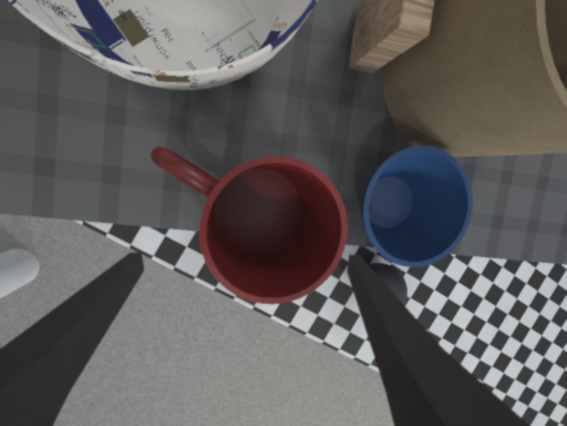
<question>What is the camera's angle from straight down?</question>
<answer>about 14 deg</answer>
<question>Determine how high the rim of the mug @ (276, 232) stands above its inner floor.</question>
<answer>about 7.3 centimeters</answer>
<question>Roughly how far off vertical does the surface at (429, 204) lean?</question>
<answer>about 26 deg</answer>
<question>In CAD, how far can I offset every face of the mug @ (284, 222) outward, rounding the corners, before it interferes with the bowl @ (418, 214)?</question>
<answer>about 2.7 centimeters</answer>
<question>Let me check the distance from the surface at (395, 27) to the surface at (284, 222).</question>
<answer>about 13.8 centimeters</answer>
